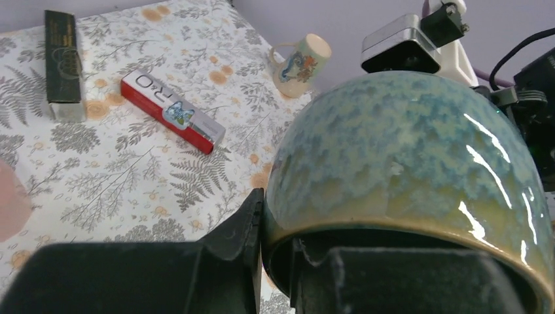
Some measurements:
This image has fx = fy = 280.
**Range to point column 427, row 28?
A) 17.1cm
B) 10.9cm**
A

**Looking at this photo, what's the depth of point column 400, row 95?
A) 4.1cm
B) 9.1cm**
B

**How distant is point column 427, row 28 from point column 354, row 73?
A) 64.9cm
B) 130.9cm**
A

**Point column 76, row 119 and point column 527, row 289: which of them is farther from the lens?
A) point column 76, row 119
B) point column 527, row 289**
A

**I want to know how far point column 59, row 286 is from the camera.
A) 5.1cm
B) 3.1cm**
B

